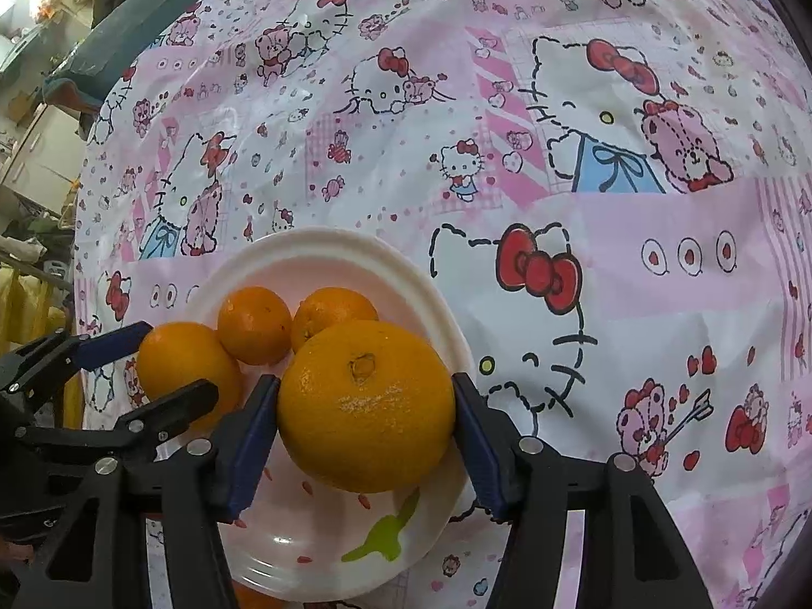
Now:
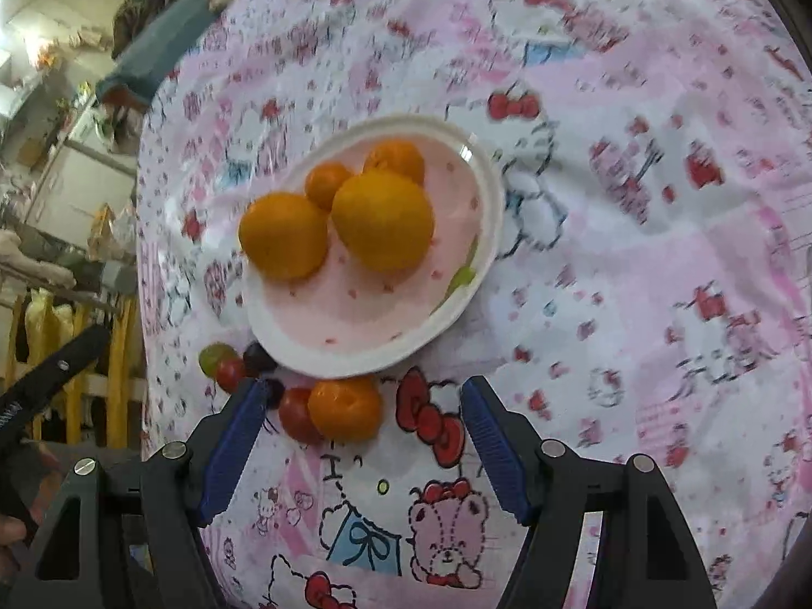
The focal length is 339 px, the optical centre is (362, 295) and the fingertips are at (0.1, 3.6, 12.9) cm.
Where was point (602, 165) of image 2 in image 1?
[632, 422]
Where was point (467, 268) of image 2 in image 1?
[397, 529]
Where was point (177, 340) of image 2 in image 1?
[101, 428]
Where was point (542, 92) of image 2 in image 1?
[590, 261]
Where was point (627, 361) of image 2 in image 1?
out of view
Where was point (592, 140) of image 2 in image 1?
[636, 380]
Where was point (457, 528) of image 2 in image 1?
out of view
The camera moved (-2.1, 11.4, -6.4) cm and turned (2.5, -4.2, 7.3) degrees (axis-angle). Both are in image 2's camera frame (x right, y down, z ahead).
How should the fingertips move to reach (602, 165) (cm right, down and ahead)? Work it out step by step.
In image 1: (632, 422)
Lens distortion: too large to triangulate
Estimated depth ≈ 14.8 cm
Right of the camera ≈ 13.7 cm
Down from the camera ≈ -7.4 cm
From the fingertips = (right, down, depth) − fingertips = (13.7, -7.4, 14.8) − (0.1, 3.6, 12.9) = (13.6, -11.0, 1.9) cm
Is that point where the fingertips would close? no
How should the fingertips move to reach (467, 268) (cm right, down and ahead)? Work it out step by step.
In image 1: (397, 529)
Lens distortion: too large to triangulate
Estimated depth ≈ 17.1 cm
Right of the camera ≈ 5.5 cm
Down from the camera ≈ -1.4 cm
From the fingertips = (right, down, depth) − fingertips = (5.5, -1.4, 17.1) − (0.1, 3.6, 12.9) = (5.4, -5.0, 4.2) cm
Is that point where the fingertips would close? no
